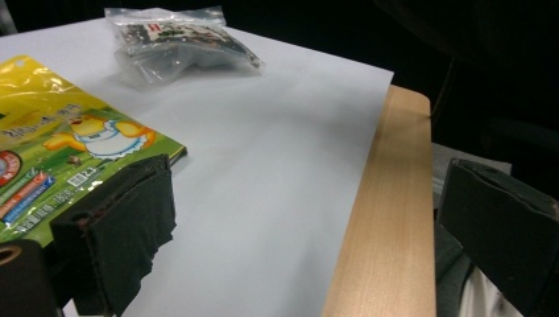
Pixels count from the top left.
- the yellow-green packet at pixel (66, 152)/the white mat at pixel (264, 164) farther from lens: the white mat
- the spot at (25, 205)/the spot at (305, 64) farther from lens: the spot at (305, 64)
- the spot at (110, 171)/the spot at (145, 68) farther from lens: the spot at (145, 68)
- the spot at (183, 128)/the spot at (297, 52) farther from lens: the spot at (297, 52)
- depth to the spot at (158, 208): 8.0 centimeters
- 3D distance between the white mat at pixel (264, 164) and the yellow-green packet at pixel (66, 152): 14.9 centimeters
